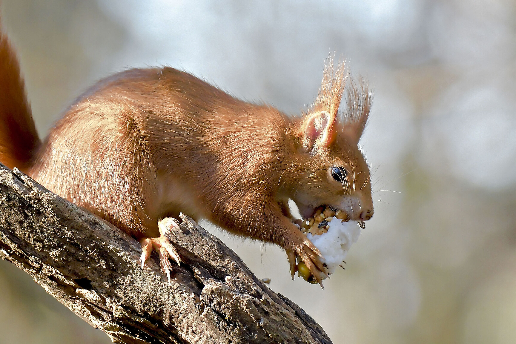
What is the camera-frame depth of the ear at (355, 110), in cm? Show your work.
Edges: (362, 77), (354, 142)
Real size parallel to the image plane: about 3.5 cm
Apparent size = sqrt((362 - 354)^2 + (142 - 77)^2) = 65 px
Focal length: about 5560 px
Depth = focal length * real size / apparent size = 5560 * 3.5 / 65 = 299.4 cm
